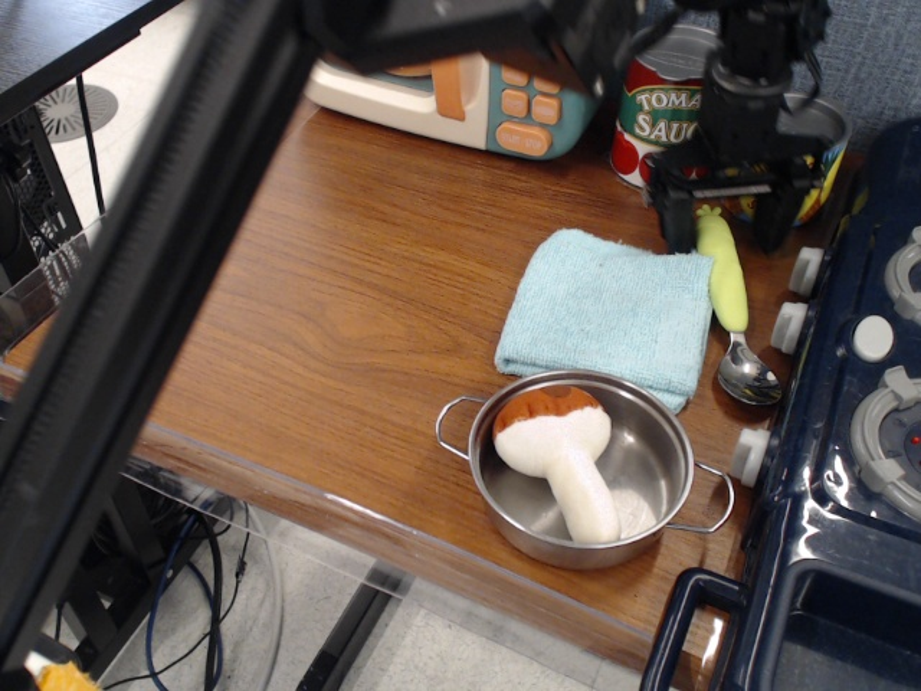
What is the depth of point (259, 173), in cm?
19.3
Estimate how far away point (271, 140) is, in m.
0.192
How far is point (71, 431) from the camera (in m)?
0.182
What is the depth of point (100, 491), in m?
0.196
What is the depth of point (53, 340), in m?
0.187
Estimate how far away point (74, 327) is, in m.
0.185
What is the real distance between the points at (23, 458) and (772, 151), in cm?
41.0
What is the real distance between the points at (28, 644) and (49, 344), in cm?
7.0
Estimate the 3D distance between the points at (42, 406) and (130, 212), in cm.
4.5
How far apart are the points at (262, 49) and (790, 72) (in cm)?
34.9
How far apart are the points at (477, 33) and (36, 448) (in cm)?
12.6
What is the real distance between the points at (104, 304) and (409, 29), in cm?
8.6
